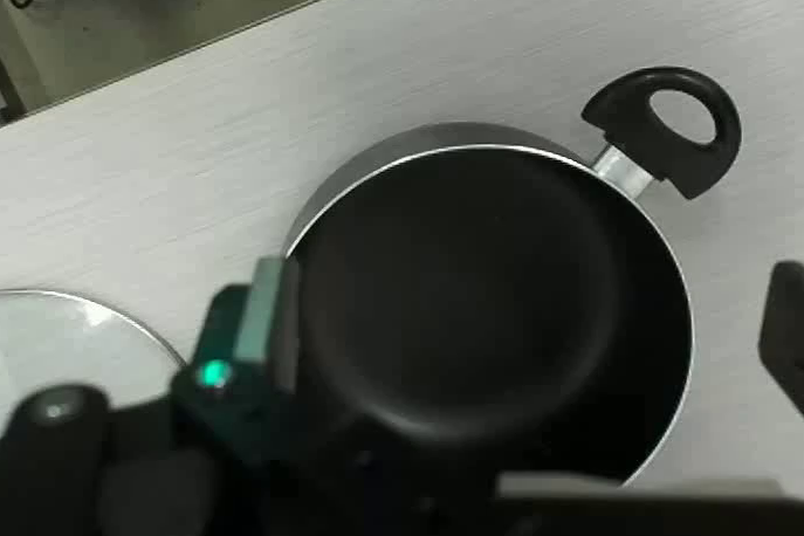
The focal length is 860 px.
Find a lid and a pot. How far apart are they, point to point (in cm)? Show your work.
Lid: at (13, 342), depth ~ 61.2 cm
Pot: at (490, 332), depth ~ 59.8 cm
Difference across the image ~ 33.8 cm
Depth difference = 61.2 - 59.8 = 1.4 cm
Total distance = sqrt(difference across the image**2 + depth difference**2) = sqrt(33.8**2 + 1.4**2) = 33.8 cm
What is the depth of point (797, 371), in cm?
14.9
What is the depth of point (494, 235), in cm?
58.0
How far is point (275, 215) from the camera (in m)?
0.589
